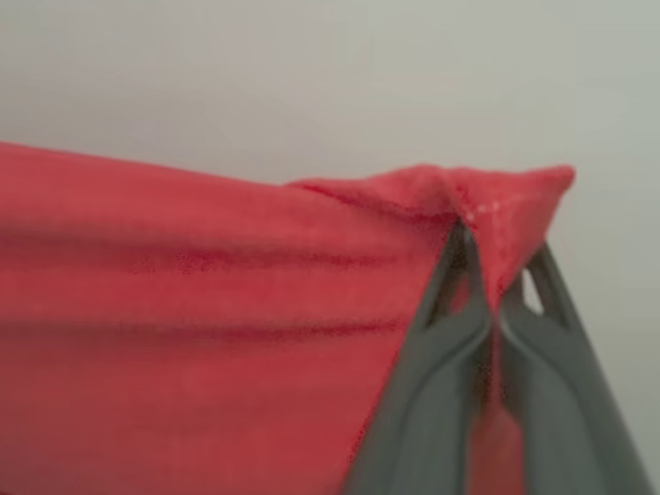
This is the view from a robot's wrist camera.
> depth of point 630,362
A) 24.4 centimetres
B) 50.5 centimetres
A) 24.4 centimetres
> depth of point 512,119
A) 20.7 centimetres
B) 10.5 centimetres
A) 20.7 centimetres
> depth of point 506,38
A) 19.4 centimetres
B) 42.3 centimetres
A) 19.4 centimetres
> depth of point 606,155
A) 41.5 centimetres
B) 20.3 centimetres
B) 20.3 centimetres
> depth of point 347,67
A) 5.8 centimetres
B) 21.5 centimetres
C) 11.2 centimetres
B) 21.5 centimetres
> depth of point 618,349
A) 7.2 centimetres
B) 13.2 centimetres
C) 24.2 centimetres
C) 24.2 centimetres
